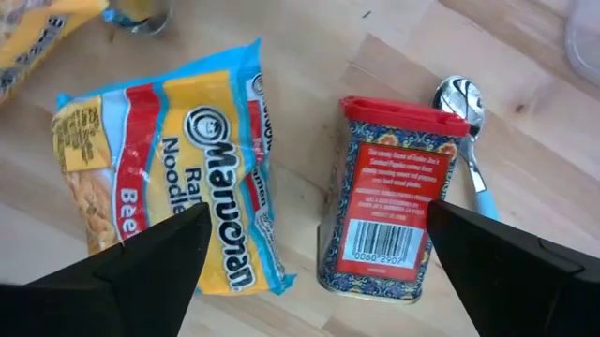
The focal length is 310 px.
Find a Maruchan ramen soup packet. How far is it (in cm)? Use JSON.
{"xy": [161, 139], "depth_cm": 14.7}
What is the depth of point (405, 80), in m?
0.167
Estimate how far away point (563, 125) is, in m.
0.168
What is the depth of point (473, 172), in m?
0.176
